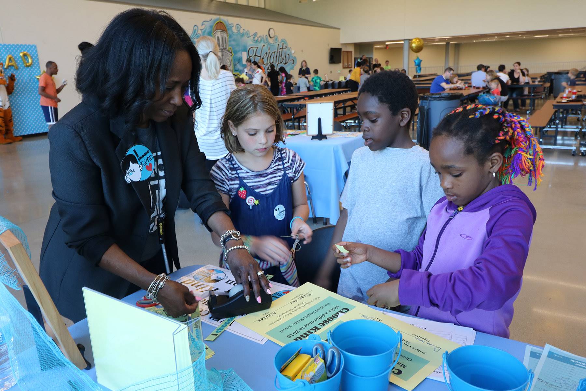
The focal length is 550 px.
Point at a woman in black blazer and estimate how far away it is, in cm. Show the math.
Position in the image: (131, 170)
Edges: (122, 297), (143, 11)
Size in pixels = √((143 − 122)² + (297 − 11)²) = 287 px
True size ≈ 66.2 cm
Distance = focal length × true size ÷ size in pixels = 550 × 66.2 ÷ 287 = 126.9 cm
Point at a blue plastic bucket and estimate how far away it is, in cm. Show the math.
Position in the image: (367, 346)
Edges: (327, 332), (398, 357)
Size in pixels = √((398 − 327)² + (357 − 332)²) = 75 px
True size ≈ 13.5 cm
Distance = focal length × true size ÷ size in pixels = 550 × 13.5 ÷ 75 = 99.0 cm
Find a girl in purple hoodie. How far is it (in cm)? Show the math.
Position in the image: (467, 225)
Edges: (432, 319), (507, 113)
Size in pixels = √((507 − 432)² + (319 − 113)²) = 219 px
True size ≈ 50.0 cm
Distance = focal length × true size ÷ size in pixels = 550 × 50.0 ÷ 219 = 125.6 cm
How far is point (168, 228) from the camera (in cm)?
147.3
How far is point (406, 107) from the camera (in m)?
1.654
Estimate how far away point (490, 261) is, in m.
1.120
